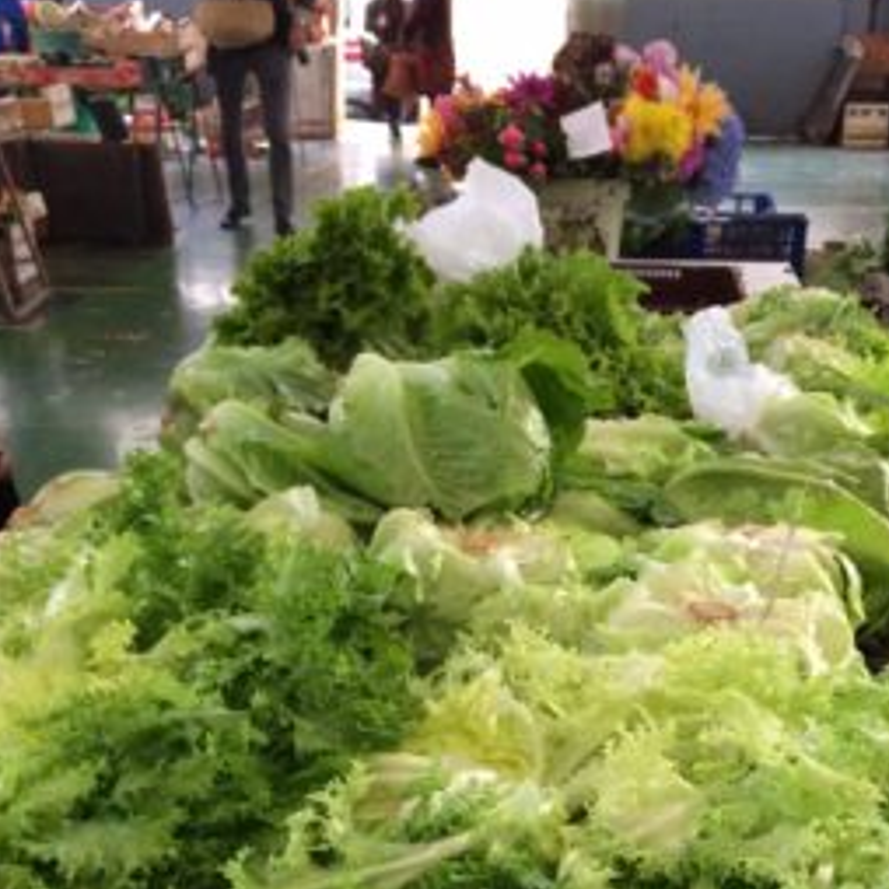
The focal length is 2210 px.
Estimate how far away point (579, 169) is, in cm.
420.2
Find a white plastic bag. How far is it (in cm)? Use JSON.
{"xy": [481, 225], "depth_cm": 334.4}
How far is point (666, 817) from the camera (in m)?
2.183
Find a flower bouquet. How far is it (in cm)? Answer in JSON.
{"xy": [589, 134], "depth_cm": 409.1}
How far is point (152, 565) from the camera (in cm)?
240.9
